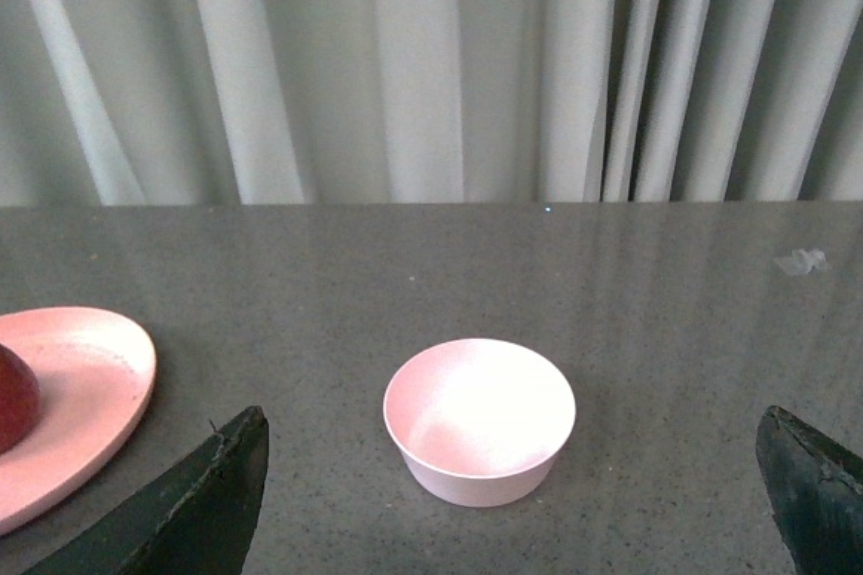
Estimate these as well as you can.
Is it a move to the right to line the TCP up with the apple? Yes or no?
no
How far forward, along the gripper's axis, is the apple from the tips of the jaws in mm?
227
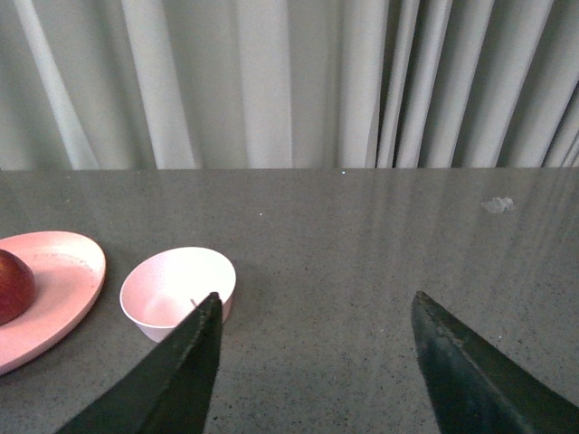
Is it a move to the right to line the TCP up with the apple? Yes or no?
no
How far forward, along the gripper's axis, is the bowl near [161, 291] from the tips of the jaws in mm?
249
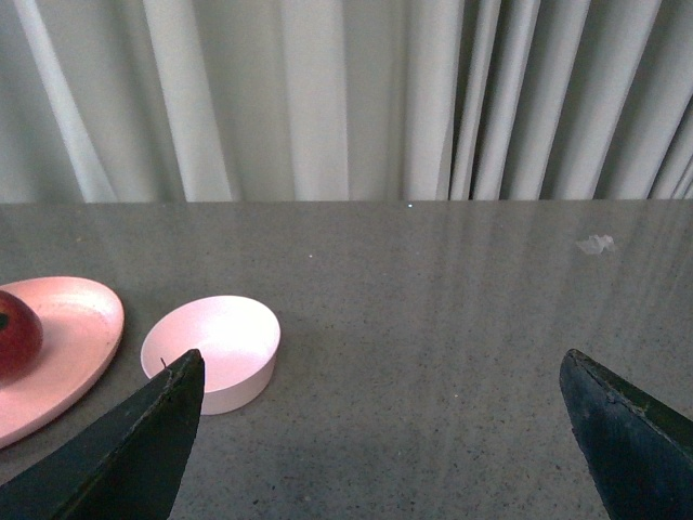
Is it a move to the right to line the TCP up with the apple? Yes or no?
no
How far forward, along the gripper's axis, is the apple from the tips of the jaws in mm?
232
